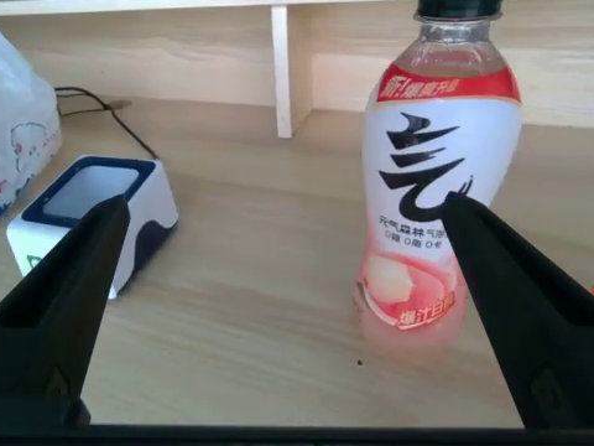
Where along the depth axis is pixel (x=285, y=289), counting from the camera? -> 31.1 cm
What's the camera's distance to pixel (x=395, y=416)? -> 23.1 cm
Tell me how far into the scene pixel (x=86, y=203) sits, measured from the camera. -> 30.9 cm
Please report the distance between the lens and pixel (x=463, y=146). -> 15.2 cm
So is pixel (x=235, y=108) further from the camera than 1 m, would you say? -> Nope
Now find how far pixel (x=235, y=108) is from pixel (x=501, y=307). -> 57.7 cm
